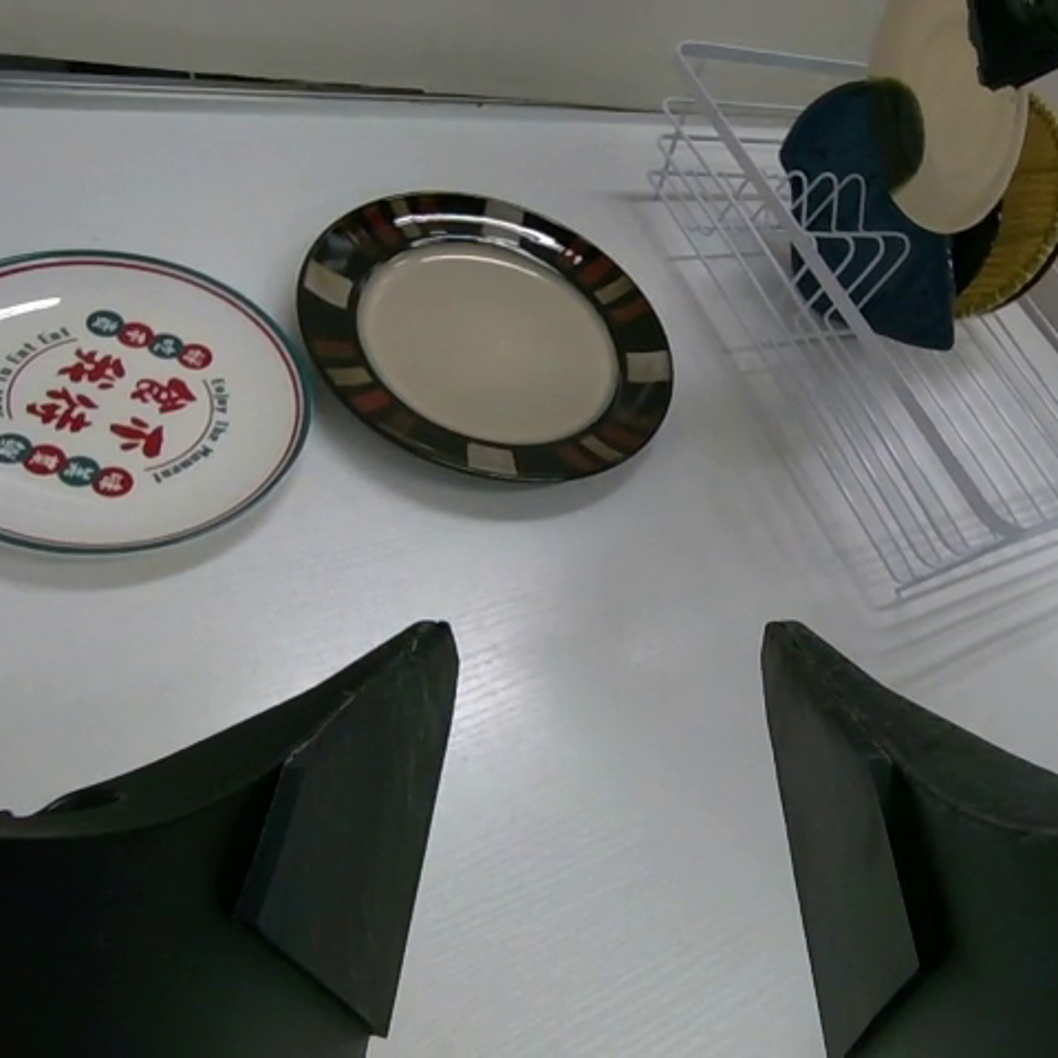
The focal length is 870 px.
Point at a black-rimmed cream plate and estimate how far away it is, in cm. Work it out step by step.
Position in the image: (472, 329)
Edges: (312, 251), (659, 425)
Apparent size = √((659 − 312)² + (425 − 251)²) = 388 px
Actual size ≈ 21.9 cm
Depth = focal length × actual size ÷ apparent size = 870 × 21.9 ÷ 388 = 49.1 cm
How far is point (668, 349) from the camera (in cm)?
54.9
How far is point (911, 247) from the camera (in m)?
0.587
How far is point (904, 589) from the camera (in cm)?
54.9
